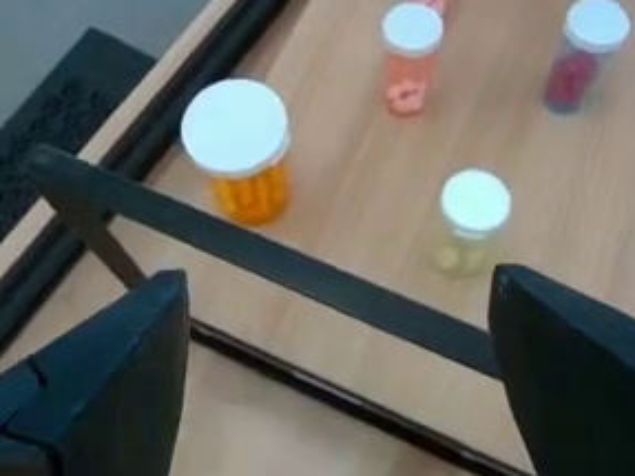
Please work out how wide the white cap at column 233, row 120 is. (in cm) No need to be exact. My estimate is 4 cm.
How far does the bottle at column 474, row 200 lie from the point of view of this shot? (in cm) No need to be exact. It's roughly 28 cm from the lens.
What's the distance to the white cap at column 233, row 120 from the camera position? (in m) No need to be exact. It's roughly 0.30 m from the lens.
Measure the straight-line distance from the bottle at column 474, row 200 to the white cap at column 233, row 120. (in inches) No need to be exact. Around 4 in, point to point.
